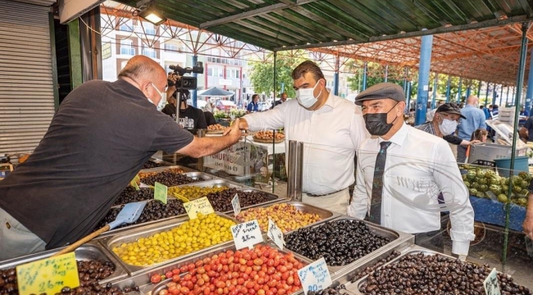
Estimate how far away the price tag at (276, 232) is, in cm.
206.2
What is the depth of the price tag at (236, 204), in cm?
276.0
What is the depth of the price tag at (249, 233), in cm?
211.9
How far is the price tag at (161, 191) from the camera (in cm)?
301.6
